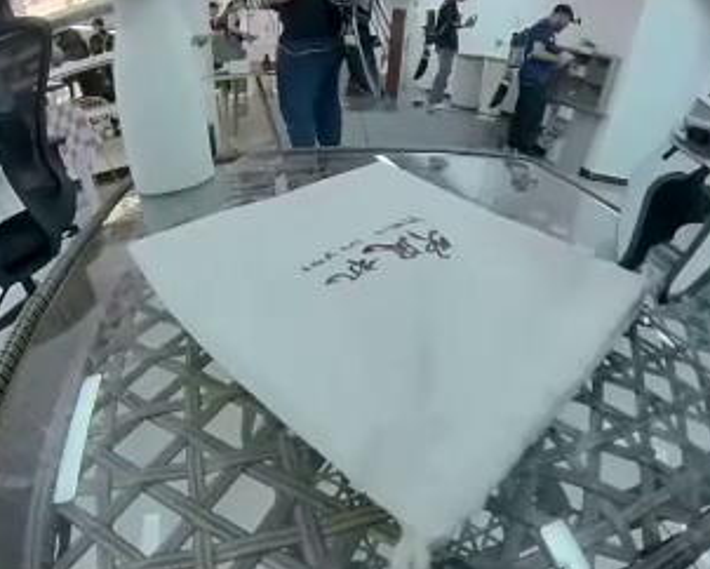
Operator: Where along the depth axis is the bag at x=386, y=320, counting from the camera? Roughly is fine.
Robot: 0.18 meters.
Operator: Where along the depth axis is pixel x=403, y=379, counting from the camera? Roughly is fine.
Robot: 0.15 meters.
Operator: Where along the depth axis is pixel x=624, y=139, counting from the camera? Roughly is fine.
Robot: 3.23 meters.
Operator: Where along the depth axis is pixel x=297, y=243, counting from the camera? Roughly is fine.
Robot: 0.25 meters.
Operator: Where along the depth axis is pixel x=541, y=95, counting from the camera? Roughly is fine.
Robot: 3.49 meters.
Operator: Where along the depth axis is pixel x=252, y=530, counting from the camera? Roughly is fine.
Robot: 0.11 meters.
